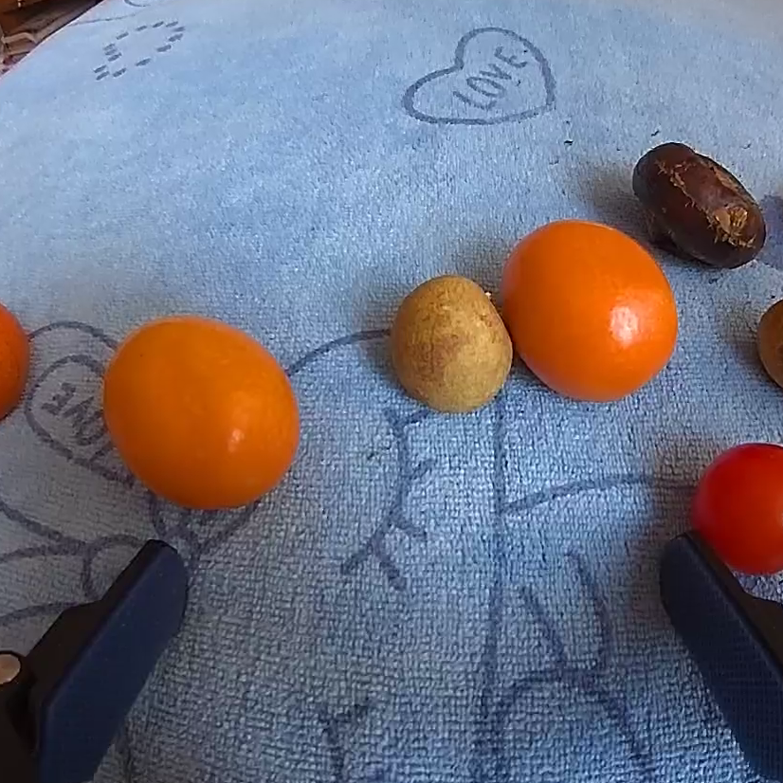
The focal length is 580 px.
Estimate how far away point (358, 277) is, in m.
0.152
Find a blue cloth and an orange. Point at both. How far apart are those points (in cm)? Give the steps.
Blue cloth: at (429, 740), depth: about 8.8 cm
Orange: at (588, 304), depth: about 11.1 cm
Gap in the image plane: about 8.4 cm
Depth gap = 11.1 - 8.8 = 2.3 cm
Straight-line distance = sqrt(gap in the image plane^2 + depth gap^2) = sqrt(8.4^2 + 2.3^2) = 8.7 cm
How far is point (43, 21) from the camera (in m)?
1.319
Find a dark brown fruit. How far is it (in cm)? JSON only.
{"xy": [699, 210], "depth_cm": 13.1}
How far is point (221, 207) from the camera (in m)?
0.171
